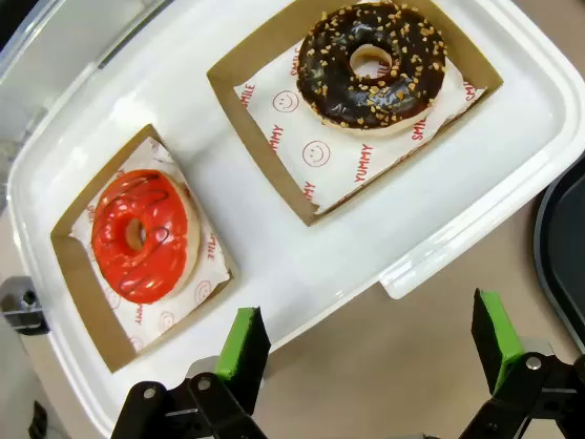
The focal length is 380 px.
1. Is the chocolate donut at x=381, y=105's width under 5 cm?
no
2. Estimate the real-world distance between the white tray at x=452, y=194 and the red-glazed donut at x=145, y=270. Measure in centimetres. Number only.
20.5
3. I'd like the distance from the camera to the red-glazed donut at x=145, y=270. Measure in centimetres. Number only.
22.9
